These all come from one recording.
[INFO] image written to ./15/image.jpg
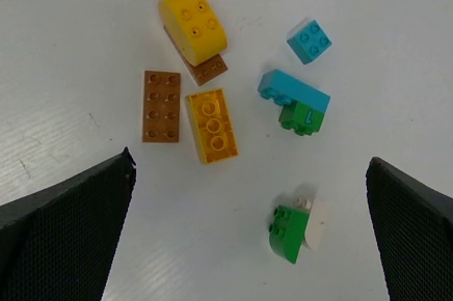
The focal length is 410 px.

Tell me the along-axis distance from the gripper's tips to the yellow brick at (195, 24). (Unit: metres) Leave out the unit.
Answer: 0.189
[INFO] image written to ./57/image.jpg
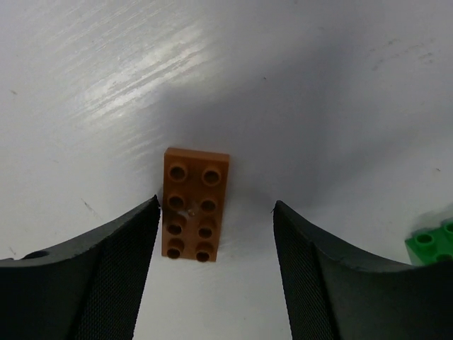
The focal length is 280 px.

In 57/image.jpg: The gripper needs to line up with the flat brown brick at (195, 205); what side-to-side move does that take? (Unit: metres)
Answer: left: 0.010
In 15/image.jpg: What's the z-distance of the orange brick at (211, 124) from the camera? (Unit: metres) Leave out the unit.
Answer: 0.370
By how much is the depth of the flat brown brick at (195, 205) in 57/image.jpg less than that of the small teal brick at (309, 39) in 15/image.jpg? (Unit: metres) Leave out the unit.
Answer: 0.262
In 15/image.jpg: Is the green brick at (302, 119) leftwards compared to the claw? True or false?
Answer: false
